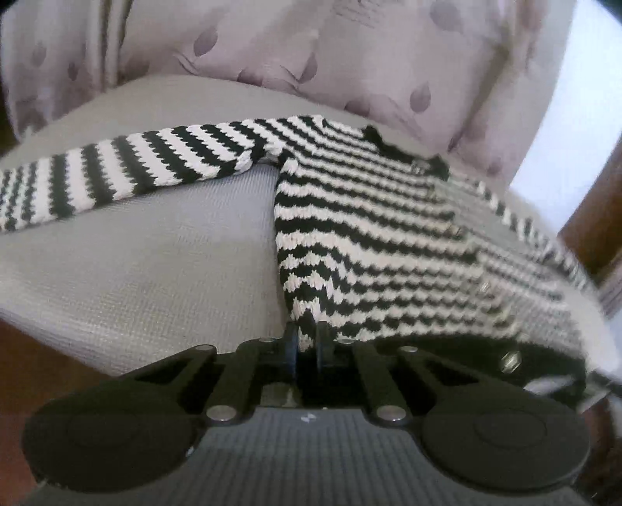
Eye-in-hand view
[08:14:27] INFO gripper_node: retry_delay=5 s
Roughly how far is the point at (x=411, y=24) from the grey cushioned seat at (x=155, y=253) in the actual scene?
63.5 centimeters

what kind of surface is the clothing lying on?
it's on a padded, light grey or beige cushioned surface that looks like a seat.

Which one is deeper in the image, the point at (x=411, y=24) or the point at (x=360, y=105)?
the point at (x=360, y=105)

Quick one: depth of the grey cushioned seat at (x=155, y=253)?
18.7 centimeters

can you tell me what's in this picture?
a black and white striped knit top is spread out on a pale cushioned seat, with patterned fabric behind it and a dark gripper in front.

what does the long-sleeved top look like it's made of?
it looks like it's made of knitted yarn.

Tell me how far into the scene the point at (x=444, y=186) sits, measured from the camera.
42.3 centimeters

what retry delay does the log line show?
5 s

